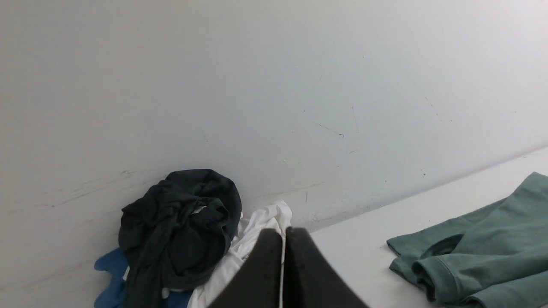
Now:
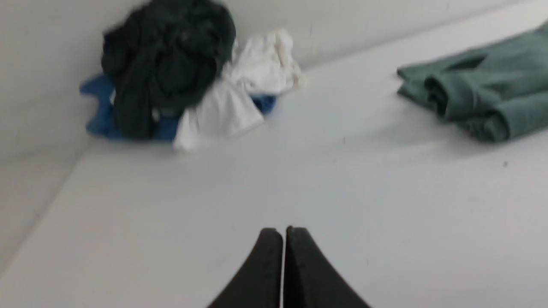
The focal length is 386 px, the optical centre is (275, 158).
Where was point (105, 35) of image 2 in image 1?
[124, 211]
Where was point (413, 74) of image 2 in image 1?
[401, 246]
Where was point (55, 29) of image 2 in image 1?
[80, 209]
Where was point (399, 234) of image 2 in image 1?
out of view
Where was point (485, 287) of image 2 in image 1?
out of view
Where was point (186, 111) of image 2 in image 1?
[196, 290]
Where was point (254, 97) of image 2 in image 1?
hidden
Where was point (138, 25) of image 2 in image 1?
[155, 206]
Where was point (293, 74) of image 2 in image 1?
hidden
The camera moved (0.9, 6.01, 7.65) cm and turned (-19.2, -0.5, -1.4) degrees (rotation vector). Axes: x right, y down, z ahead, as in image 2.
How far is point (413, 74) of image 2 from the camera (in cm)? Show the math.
In image 1: (401, 246)
Lens distortion: small
Without the rotation = (401, 246) rotated by (19.2, 0.5, 1.4) degrees = (402, 118)
Shift in y = 118 - 74 = 44 px
Pixels from centre = 118 - 158 = -40 px
Depth = (focal length * move down - pixels from centre * move ahead) / shift = (386 * 6.01 - (-40) * 7.65) / 44 = (2319.86 - (-306)) / 44 = 2625.86 / 44 = 59.7 cm
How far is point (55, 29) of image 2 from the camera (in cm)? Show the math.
In image 1: (80, 209)
Lens distortion: small
Without the rotation = (80, 209) rotated by (19.2, 0.5, 1.4) degrees = (82, 73)
Shift in y = 73 - 29 = 44 px
Pixels from centre = 73 - 158 = -85 px
Depth = (focal length * move down - pixels from centre * move ahead) / shift = (386 * 6.01 - (-85) * 7.65) / 44 = (2319.86 - (-650.25)) / 44 = 2970.11 / 44 = 67.5 cm
